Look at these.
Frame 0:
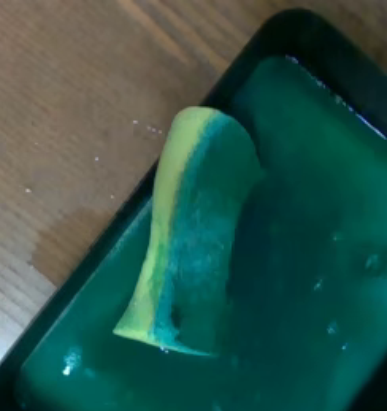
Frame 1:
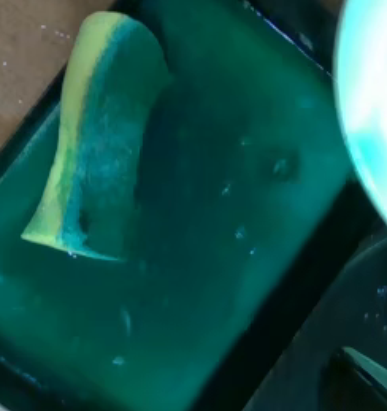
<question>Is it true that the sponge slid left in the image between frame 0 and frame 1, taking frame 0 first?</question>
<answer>yes</answer>
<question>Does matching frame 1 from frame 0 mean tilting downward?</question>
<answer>yes</answer>
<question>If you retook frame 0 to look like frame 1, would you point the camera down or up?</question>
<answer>down</answer>
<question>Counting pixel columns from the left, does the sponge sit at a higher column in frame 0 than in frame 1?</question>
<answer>yes</answer>
